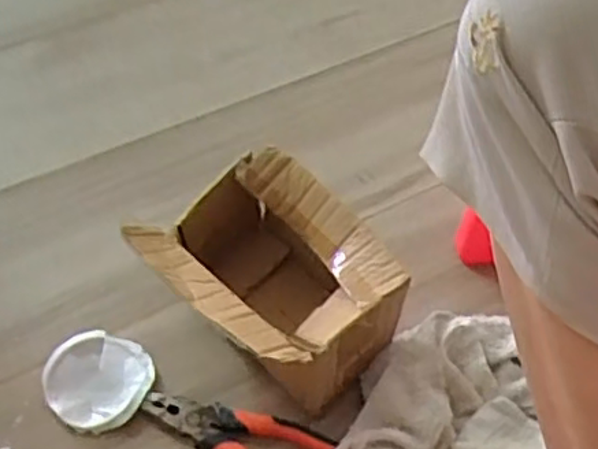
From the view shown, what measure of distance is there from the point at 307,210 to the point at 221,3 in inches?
16.24

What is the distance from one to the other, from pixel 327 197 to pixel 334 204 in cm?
1.2

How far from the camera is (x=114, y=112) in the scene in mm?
850

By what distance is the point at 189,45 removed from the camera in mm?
932

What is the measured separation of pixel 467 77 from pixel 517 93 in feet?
0.099

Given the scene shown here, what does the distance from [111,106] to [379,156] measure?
295 mm

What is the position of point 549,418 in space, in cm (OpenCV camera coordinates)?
(14.2, 11.0, 44.7)

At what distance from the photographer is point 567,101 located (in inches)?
12.49

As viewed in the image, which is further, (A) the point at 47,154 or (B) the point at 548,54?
(A) the point at 47,154

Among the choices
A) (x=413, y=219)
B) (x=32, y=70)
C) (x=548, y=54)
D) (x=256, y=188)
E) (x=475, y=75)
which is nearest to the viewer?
(x=548, y=54)

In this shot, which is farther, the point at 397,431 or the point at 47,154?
the point at 47,154

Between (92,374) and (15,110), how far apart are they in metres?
0.313

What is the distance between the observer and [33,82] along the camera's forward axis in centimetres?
85.5

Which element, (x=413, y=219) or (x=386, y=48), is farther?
(x=386, y=48)

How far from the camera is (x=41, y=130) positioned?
0.823 meters

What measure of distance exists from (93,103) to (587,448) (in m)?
0.633

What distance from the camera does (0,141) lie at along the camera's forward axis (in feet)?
2.624

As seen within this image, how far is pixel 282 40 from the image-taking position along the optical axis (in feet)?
3.166

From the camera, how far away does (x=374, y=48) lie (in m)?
0.945

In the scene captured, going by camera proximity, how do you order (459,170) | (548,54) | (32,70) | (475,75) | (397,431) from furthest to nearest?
1. (32,70)
2. (397,431)
3. (459,170)
4. (475,75)
5. (548,54)

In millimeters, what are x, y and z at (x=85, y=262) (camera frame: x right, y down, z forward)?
(-200, 35, 739)

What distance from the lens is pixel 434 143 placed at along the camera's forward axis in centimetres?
41.8

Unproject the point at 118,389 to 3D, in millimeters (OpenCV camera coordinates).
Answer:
(-152, 139, 664)
